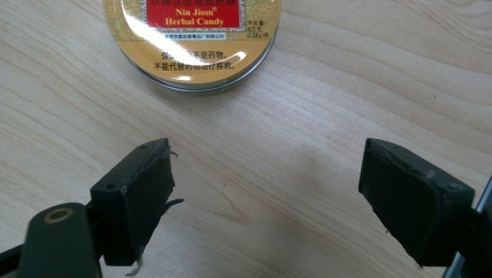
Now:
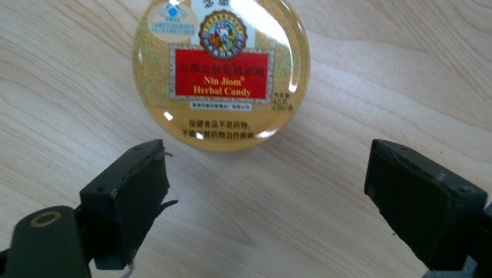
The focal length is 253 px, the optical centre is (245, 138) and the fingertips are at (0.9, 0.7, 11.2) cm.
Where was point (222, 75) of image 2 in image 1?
[193, 6]
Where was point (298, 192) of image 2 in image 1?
[291, 152]
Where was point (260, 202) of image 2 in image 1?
[249, 166]
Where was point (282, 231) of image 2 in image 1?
[279, 201]
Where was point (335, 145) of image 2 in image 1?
[320, 94]
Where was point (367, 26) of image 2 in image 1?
out of view
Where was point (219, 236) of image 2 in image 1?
[206, 213]
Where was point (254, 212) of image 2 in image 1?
[244, 179]
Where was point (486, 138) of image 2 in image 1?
[477, 79]
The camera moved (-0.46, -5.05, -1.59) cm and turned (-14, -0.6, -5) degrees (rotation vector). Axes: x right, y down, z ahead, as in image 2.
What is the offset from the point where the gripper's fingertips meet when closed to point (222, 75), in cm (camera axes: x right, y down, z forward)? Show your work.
Match in image 1: (193, 6)
Lens distortion: small
With the camera's turn undone = (193, 6) rotated by (14, 0.6, 5) degrees = (203, -91)
Parallax in y = -91 - 75 = -166 px
Pixels from centre = -91 - 138 = -229 px
Depth = (focal length * move down - pixels from centre * move ahead) / parallax = (253 * (-5.05) - (-229) * (-1.59)) / (-166) = (-1277.65 - 364.11) / (-166) = -1641.76 / (-166) = 9.9 cm
Right of the camera = (x - centre x) * depth / focal length = (222 - 245) * 9.9 / 253 = -0.9 cm
Down from the camera = (y - centre y) * depth / focal length = (75 - 138) * 9.9 / 253 = -2.5 cm
From the fingertips = (right, down, depth) - fingertips = (-0.9, -2.5, 9.9) - (0.9, 0.7, 11.2) = (-1.8, -3.2, -1.3) cm
Would closing now pinch that exact spot? no
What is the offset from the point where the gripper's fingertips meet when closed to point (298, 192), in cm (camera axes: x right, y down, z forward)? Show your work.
Match in image 1: (291, 152)
Lens distortion: small
With the camera's turn undone = (291, 152) rotated by (14, 0.6, 5) degrees = (296, 94)
Parallax in y = 94 - 192 = -98 px
Pixels from centre = 94 - 138 = -44 px
Depth = (focal length * move down - pixels from centre * move ahead) / parallax = (253 * (-5.05) - (-44) * (-1.59)) / (-98) = (-1277.65 - 69.96) / (-98) = -1347.61 / (-98) = 13.8 cm
Right of the camera = (x - centre x) * depth / focal length = (298 - 245) * 13.8 / 253 = 2.9 cm
Down from the camera = (y - centre y) * depth / focal length = (192 - 138) * 13.8 / 253 = 2.9 cm
From the fingertips = (right, down, depth) - fingertips = (2.9, 2.9, 13.8) - (0.9, 0.7, 11.2) = (2.0, 2.2, 2.6) cm
Would closing now pinch that exact spot? no
